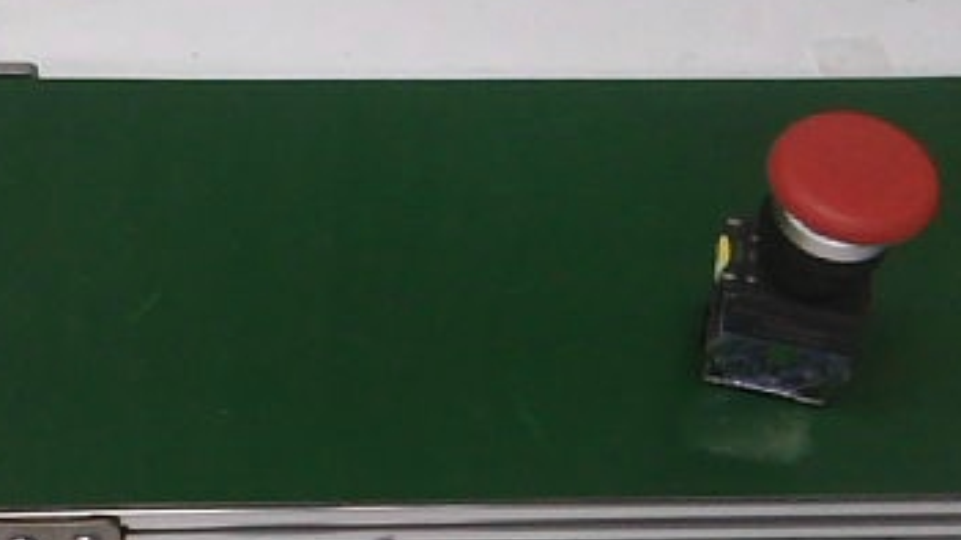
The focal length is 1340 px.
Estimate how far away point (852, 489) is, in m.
0.340
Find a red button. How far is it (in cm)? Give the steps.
Pixel: (855, 176)
Edge pixels: (767, 169), (936, 184)
Apparent span = sqrt((936 - 767)**2 + (184 - 169)**2) = 170 px
Real span ~ 3.8 cm
Depth = focal length * real span / apparent span = 1340 * 3.8 / 170 = 30.0 cm
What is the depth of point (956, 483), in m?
0.342
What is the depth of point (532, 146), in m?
0.404
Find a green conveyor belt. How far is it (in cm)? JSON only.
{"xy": [15, 291], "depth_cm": 36.7}
